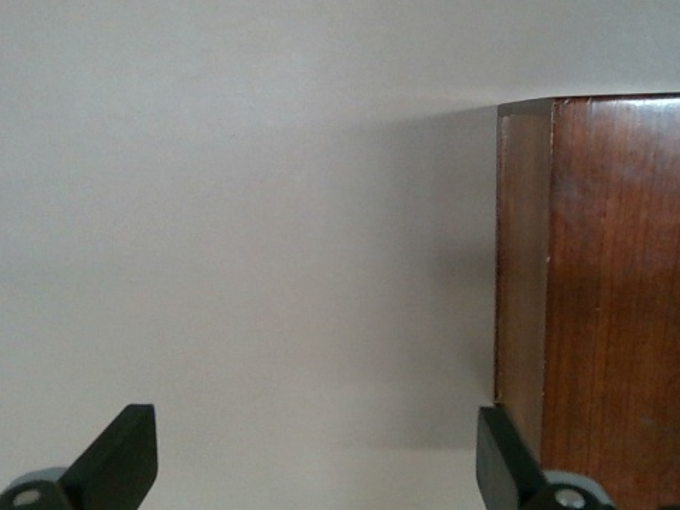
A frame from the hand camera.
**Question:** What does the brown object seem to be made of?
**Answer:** It seems to be made of polished or varnished wood.

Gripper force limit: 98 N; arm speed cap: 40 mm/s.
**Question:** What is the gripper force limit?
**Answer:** The gripper force limit is 98 N.

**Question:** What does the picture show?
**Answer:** Two black gripper fingers are at the bottom of the view, with a glossy reddish-brown boxy object on the right against a plain pale grey background.

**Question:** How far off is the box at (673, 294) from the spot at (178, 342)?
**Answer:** About 52.3 centimeters

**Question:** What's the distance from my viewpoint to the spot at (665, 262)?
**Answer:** About 38.2 centimeters

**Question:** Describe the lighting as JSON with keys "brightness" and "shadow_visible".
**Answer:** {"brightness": "moderate", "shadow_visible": true}

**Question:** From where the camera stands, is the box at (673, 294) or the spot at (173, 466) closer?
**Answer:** The box at (673, 294)

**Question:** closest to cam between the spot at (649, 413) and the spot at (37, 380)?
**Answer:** The spot at (649, 413)

